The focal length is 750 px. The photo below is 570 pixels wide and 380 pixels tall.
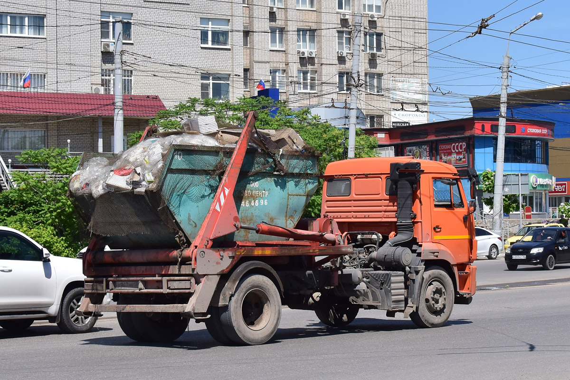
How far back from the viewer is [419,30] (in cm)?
6128

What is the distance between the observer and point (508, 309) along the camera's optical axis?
1448cm

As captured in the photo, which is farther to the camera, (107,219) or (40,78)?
(40,78)

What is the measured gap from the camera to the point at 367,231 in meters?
12.2

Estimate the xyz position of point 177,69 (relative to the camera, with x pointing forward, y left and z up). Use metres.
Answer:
(40.72, 5.84, 6.59)

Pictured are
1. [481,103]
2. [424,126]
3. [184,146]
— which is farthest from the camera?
[481,103]

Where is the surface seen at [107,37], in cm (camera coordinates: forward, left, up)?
(3934, 935, 802)

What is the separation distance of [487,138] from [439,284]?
44.5 meters

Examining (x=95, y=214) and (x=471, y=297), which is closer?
(x=95, y=214)

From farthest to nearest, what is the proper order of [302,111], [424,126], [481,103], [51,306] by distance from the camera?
[481,103]
[424,126]
[302,111]
[51,306]

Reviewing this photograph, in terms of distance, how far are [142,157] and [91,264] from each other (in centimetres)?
180

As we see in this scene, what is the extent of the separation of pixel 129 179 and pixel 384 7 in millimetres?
53406

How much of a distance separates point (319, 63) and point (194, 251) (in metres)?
48.2

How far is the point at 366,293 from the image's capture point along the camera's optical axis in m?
11.3

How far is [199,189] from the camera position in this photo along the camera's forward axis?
9430 mm

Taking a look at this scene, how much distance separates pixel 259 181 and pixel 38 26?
30607mm

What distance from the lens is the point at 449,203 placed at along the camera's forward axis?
12.3 metres

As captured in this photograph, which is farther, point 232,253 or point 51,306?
point 51,306

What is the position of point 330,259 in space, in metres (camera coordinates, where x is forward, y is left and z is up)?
(11.02, -0.68, -1.03)

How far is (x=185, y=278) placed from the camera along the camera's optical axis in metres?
9.16

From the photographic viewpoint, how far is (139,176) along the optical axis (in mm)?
9320

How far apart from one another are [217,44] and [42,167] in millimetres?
21478

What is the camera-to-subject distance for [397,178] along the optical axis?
11703 mm
